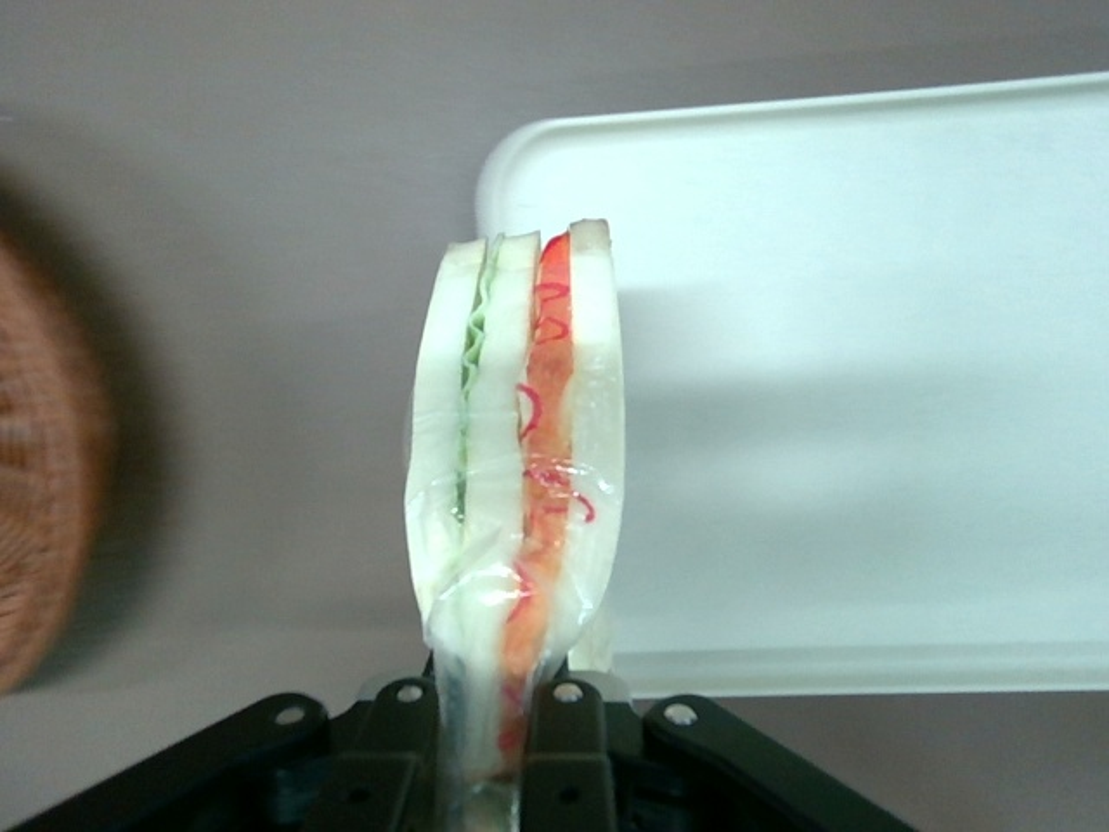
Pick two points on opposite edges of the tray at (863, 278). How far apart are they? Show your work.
True span: about 27.2 cm
Opposite edges: (792, 101), (801, 692)
Apparent span = sqrt((801 - 792)^2 + (692 - 101)^2) = 591 px
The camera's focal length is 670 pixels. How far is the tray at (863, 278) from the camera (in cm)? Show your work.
Depth = focal length * true span / apparent span = 670 * 27.2 / 591 = 30.8 cm
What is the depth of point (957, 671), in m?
0.322
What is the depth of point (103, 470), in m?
0.291
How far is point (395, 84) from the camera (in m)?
0.288
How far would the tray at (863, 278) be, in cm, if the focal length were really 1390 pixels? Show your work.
Depth = focal length * true span / apparent span = 1390 * 27.2 / 591 = 64.0 cm
